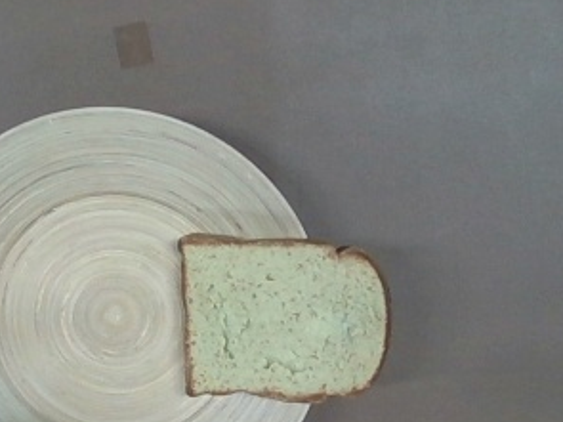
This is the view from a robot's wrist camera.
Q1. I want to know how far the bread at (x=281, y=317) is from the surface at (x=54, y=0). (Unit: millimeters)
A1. 275 millimetres or so.

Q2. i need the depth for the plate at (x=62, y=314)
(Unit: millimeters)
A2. Approximately 527 millimetres.

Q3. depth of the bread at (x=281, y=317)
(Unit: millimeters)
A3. That's 498 millimetres.

